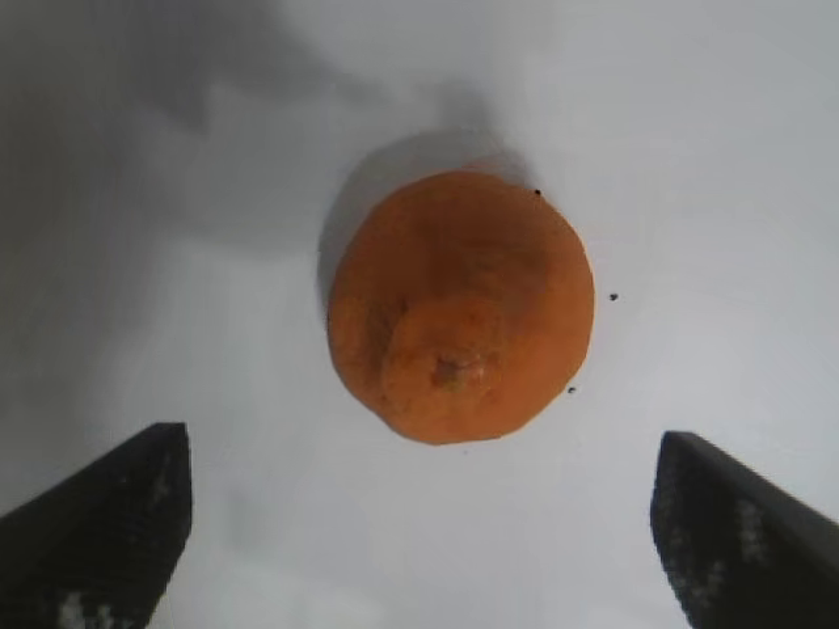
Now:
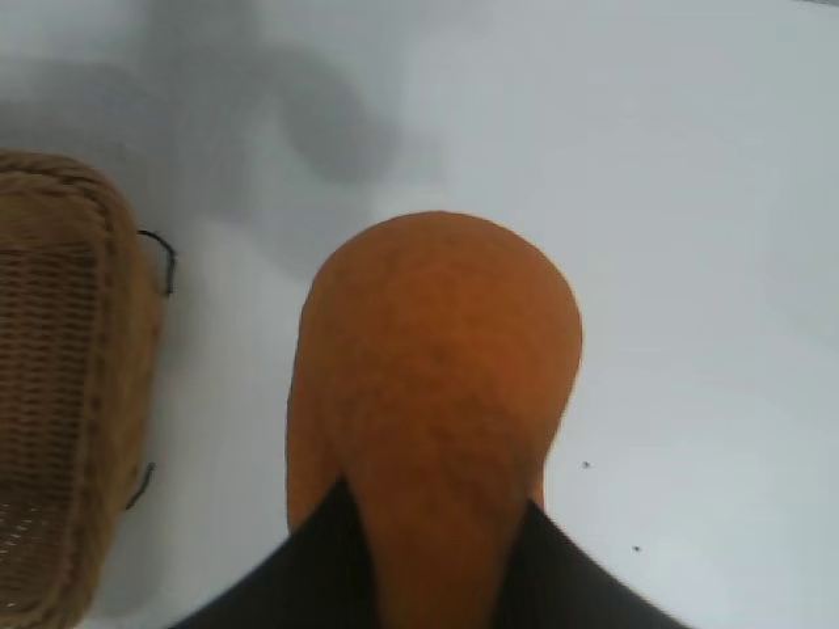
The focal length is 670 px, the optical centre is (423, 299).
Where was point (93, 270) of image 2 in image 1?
out of view
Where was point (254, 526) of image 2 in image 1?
[136, 354]
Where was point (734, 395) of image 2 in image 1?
[732, 89]
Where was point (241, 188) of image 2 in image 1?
out of view
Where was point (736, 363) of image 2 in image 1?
[732, 44]
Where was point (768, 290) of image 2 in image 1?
out of view
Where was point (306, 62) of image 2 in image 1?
out of view
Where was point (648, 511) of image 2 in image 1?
[623, 266]
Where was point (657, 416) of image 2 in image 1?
[627, 136]
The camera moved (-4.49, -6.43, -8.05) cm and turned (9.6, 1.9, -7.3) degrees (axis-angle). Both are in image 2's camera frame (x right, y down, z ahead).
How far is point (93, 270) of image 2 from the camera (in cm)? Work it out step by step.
Match in image 1: out of view, so can't triangulate
Depth ~ 34.4 cm
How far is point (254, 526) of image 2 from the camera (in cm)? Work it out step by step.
Match in image 1: (136, 354)
Lens distortion: small
With the camera's turn undone = (136, 354) rotated by (-9.6, -1.9, 7.3) degrees = (90, 431)
Parallax in x = 90 - 254 = -164 px
Pixels from centre = 90 - 423 = -333 px
Depth = (focal length * move right - pixels from centre * move ahead) / parallax = (670 * (-4.49) - (-333) * (-8.05)) / (-164) = (-3008.3 - 2680.65) / (-164) = -5688.95 / (-164) = 34.7 cm
